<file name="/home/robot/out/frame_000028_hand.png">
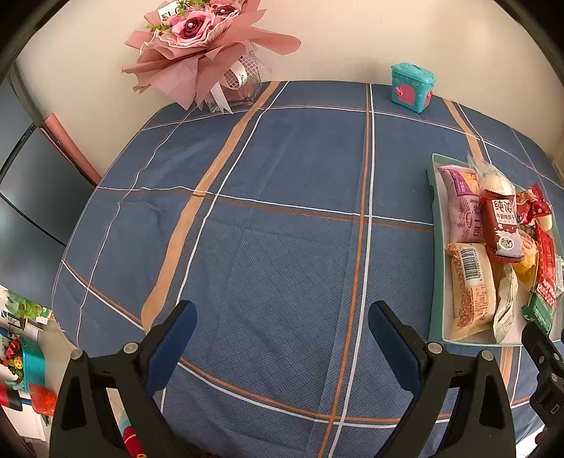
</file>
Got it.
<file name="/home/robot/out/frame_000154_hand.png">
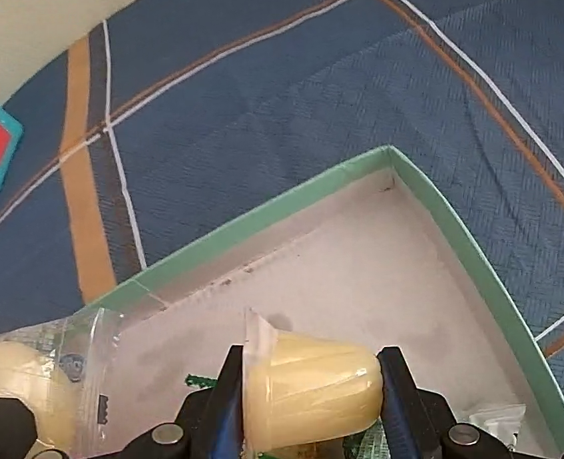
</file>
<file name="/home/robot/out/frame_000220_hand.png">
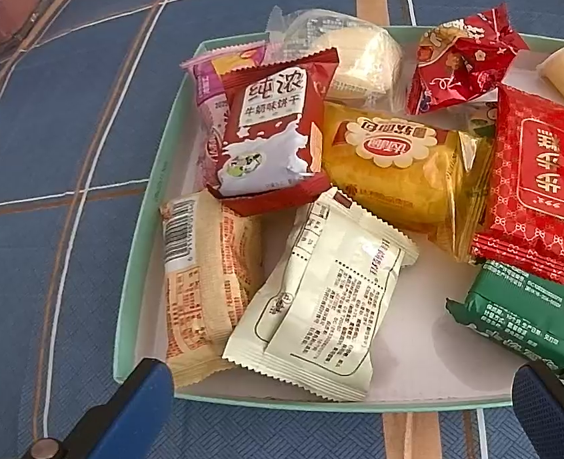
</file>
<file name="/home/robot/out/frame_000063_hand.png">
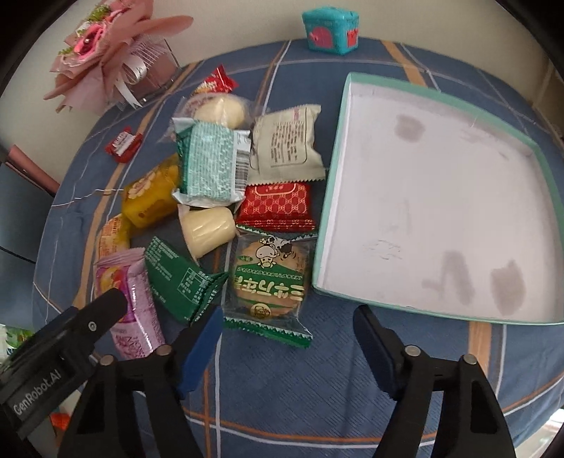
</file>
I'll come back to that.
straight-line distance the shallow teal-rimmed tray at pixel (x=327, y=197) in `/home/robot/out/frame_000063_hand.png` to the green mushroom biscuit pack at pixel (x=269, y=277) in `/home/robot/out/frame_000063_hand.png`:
63 millimetres.
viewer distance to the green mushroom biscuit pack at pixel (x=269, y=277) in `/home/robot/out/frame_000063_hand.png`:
134 millimetres.
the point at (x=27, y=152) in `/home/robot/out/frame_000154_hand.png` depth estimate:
292 millimetres.
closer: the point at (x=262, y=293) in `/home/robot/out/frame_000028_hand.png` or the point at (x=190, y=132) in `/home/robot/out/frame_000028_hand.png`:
The point at (x=262, y=293) in `/home/robot/out/frame_000028_hand.png`.
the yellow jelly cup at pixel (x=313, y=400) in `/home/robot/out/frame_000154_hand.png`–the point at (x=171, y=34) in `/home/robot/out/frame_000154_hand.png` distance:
280 millimetres.
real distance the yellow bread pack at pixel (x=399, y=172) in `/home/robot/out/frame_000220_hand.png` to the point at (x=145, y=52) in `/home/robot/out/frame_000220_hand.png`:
271 millimetres.
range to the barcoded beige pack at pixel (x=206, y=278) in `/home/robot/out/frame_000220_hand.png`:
170 millimetres.
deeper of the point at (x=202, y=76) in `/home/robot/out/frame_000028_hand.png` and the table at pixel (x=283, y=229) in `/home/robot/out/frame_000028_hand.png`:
The point at (x=202, y=76) in `/home/robot/out/frame_000028_hand.png`.
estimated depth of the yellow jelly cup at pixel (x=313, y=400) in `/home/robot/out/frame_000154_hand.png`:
94 millimetres.
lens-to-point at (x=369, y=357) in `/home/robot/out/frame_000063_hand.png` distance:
85 millimetres.
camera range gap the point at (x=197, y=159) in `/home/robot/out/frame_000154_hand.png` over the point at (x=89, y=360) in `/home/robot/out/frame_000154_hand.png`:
66 millimetres.
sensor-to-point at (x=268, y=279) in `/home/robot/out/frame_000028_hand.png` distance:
219 millimetres.
